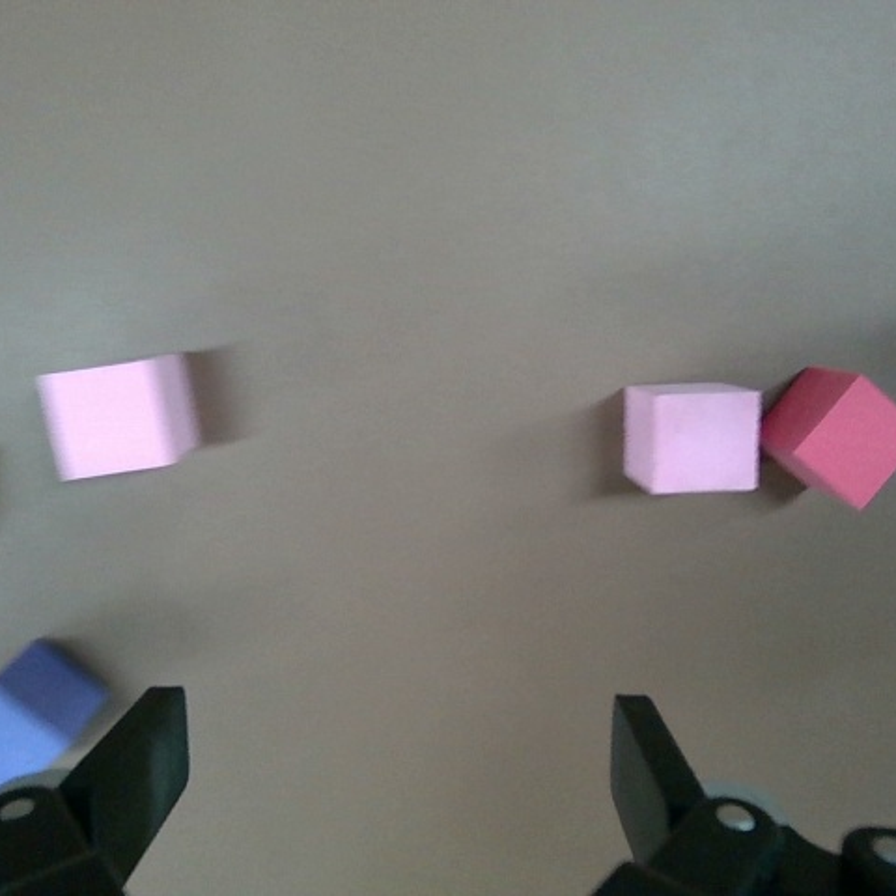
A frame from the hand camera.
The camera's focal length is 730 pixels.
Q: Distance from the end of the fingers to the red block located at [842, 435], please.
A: around 14.7 inches
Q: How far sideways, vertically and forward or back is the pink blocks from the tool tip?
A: left by 6.8 inches, up by 2.5 inches, forward by 9.5 inches
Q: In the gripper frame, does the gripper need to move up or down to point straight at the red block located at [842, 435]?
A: up
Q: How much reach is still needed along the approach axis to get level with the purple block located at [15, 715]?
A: around 10.3 inches
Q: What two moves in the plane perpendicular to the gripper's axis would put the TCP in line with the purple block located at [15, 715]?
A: left by 9.9 inches, down by 4.7 inches
